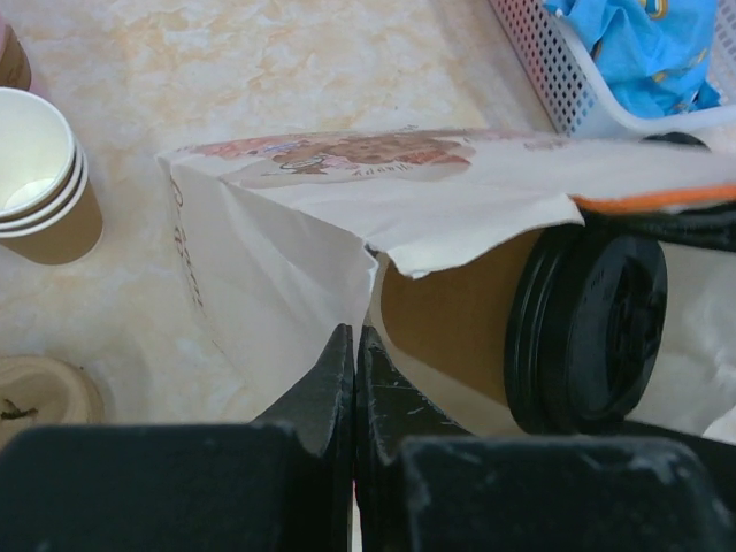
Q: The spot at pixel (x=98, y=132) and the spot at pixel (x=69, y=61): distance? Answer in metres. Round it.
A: 0.08
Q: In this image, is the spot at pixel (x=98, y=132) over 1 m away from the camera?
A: no
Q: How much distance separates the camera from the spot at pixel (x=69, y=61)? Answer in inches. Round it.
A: 17
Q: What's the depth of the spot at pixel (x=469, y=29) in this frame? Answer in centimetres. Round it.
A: 56
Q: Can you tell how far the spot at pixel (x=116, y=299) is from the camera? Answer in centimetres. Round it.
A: 38
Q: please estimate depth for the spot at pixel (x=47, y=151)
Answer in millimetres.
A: 336
